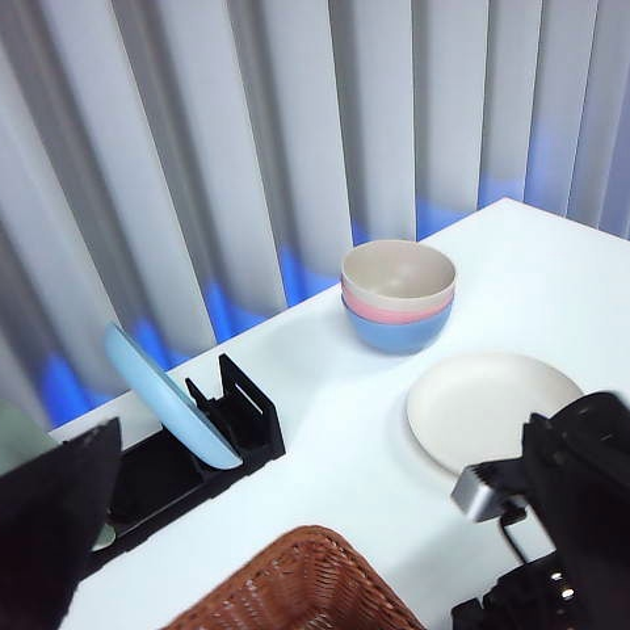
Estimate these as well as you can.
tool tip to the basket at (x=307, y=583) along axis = 26.0 centimetres
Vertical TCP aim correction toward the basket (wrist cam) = down
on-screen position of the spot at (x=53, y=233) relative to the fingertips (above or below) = above
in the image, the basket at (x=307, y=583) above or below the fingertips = below
